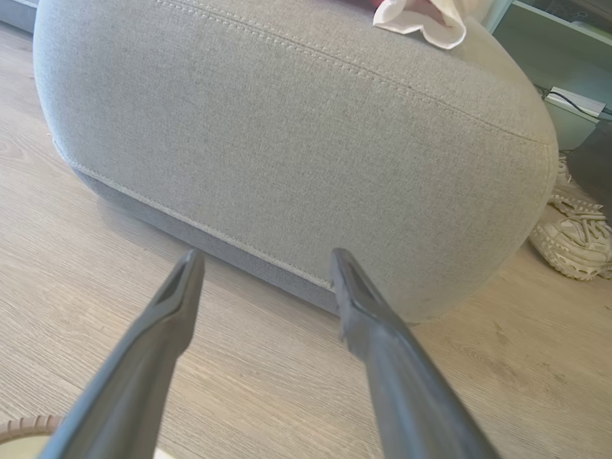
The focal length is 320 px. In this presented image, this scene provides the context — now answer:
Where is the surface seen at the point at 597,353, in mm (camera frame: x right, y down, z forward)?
(547, 234, 631)

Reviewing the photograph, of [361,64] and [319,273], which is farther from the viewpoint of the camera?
[319,273]

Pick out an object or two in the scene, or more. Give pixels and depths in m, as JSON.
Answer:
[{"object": "white cuff", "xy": [422, 21], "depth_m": 0.272}]

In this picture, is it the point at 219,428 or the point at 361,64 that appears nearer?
the point at 361,64

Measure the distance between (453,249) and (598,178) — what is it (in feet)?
2.953

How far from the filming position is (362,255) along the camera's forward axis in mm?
340

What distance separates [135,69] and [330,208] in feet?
0.769

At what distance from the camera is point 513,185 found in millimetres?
278

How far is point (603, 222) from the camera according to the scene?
2.529 feet

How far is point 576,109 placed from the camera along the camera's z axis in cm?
137.2

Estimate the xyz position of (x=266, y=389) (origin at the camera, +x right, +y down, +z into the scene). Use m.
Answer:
(-0.050, 0.199, 0.398)

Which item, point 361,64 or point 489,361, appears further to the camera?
point 489,361

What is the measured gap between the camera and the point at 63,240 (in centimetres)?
44.0

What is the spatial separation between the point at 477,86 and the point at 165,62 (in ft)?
0.905

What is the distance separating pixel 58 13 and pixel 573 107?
1.771 metres

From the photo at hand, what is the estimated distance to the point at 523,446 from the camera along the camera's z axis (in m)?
0.455

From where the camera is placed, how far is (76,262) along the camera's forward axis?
0.423m

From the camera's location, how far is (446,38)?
0.277 metres
